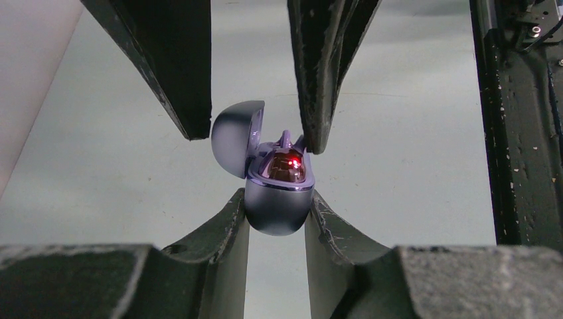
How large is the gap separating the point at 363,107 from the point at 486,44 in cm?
20.2

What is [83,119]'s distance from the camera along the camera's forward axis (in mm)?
474

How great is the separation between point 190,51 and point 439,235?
33.9 cm

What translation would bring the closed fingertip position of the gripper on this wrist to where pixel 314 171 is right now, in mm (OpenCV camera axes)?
(43, -4, 235)

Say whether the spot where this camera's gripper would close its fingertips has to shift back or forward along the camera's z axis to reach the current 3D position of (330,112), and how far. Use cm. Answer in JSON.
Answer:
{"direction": "back", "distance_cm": 4.4}

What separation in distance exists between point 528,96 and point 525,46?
0.075 metres

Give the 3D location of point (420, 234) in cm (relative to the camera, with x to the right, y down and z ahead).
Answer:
(16.3, 8.9, 33.8)

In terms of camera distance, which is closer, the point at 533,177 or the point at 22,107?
the point at 533,177

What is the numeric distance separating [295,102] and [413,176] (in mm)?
192

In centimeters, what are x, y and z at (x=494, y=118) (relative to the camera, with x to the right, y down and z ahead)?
(27.8, -5.4, 37.3)

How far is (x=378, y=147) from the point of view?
38.2 cm

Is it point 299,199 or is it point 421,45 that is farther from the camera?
point 421,45

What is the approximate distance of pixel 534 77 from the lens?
37.6cm

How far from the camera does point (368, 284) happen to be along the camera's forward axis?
0.032m

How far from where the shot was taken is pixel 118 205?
16.17 inches

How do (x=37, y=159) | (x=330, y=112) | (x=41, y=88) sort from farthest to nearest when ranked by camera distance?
1. (x=41, y=88)
2. (x=37, y=159)
3. (x=330, y=112)

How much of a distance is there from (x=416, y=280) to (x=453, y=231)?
14.21 inches

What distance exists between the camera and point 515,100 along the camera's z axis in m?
0.372

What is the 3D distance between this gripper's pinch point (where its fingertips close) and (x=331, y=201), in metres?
0.229

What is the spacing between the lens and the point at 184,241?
0.265 ft

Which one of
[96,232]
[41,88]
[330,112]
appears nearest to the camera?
[330,112]

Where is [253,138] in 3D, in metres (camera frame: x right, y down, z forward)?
(-0.012, -0.008, 0.110)

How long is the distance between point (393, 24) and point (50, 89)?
600 millimetres

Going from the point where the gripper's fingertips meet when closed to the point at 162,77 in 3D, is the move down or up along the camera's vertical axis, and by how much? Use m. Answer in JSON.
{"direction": "up", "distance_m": 0.049}

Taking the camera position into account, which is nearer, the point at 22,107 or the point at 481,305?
the point at 481,305

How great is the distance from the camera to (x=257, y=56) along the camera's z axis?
46.2 cm

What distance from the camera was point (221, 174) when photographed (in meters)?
0.402
